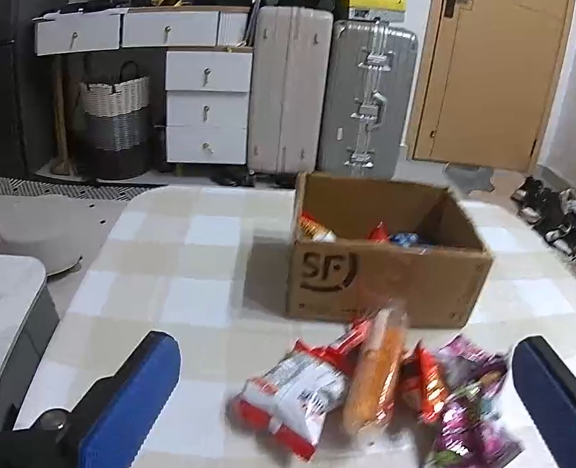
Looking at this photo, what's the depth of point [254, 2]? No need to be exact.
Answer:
1.47 meters.
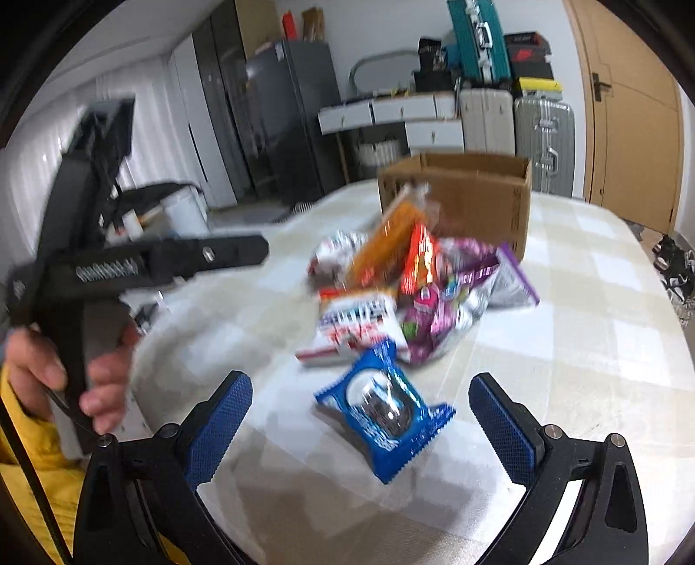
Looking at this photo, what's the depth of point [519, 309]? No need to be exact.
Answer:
0.23 meters.
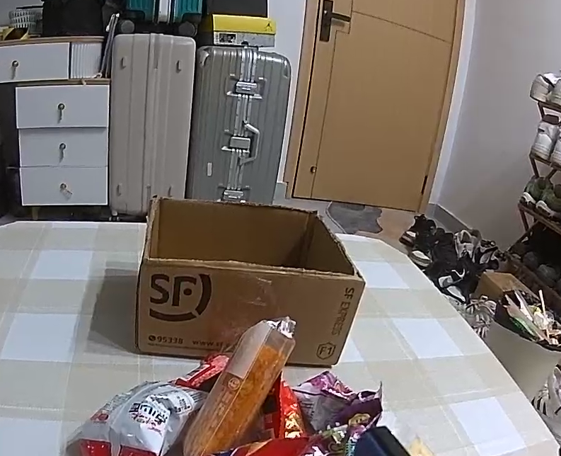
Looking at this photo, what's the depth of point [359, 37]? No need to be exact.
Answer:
2.26 meters.
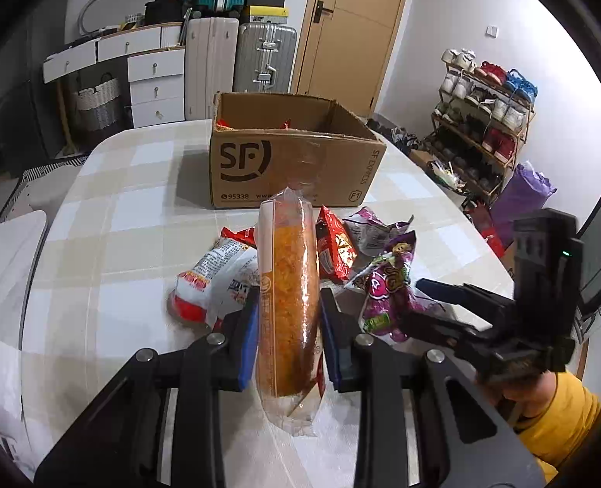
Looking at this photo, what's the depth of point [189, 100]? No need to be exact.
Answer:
1.16 meters.
